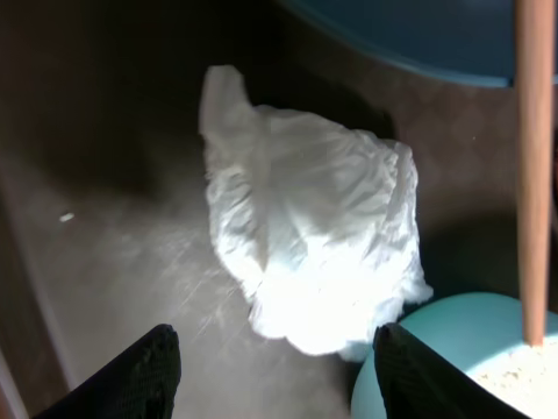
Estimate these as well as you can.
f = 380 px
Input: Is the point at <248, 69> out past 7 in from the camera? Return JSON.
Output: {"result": false}
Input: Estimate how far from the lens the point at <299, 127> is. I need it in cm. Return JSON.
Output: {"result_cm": 11.6}
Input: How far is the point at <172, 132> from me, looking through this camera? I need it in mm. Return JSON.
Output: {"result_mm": 121}
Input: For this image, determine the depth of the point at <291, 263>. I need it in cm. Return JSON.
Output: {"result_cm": 11.6}
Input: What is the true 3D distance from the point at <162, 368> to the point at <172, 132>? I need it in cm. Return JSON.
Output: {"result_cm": 7.1}
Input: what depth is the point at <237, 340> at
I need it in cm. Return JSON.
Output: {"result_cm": 15.2}
